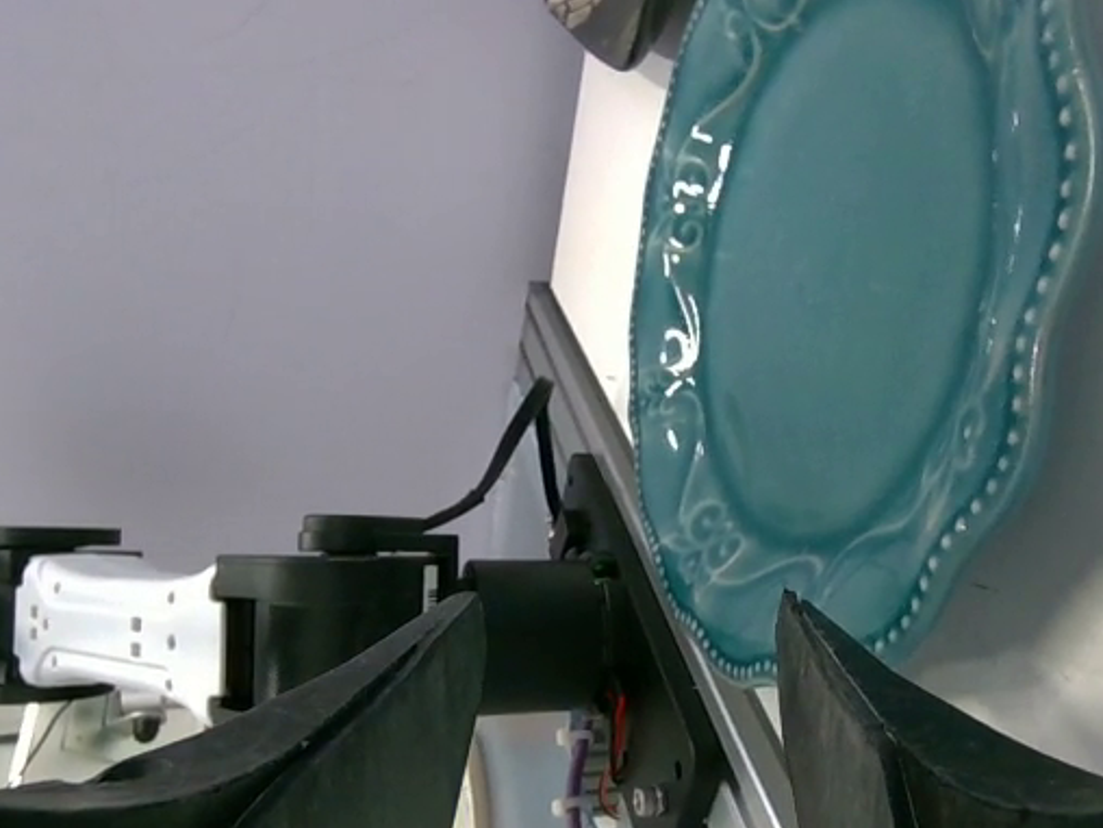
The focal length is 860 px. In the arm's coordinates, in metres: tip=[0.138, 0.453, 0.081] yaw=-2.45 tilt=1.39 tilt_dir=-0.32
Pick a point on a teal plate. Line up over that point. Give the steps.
Teal plate: at (876, 179)
Going straight down, the gripper lands at: (964, 615)
Error right in the image ≈ -0.015 m
Error up in the image ≈ 0.097 m
Image right, in the arm's axes = (cos(yaw), sin(yaw)) = (cos(-2.45), sin(-2.45)) = (-0.770, -0.638)
Image up, in the arm's axes = (-sin(yaw), cos(yaw)) = (0.638, -0.770)
Move = error right × image right + error up × image up = -0.015 × (-0.770, -0.638) + 0.097 × (0.638, -0.770) = (0.073, -0.065) m
Goal = tip + move = (0.138, 0.453) + (0.073, -0.065) = (0.211, 0.388) m
Distance to move = √(0.073² + (-0.065)²) = 0.098 m
Lined up before the move (within 0.02 m)? 0.098 ≥ 0.02, so no
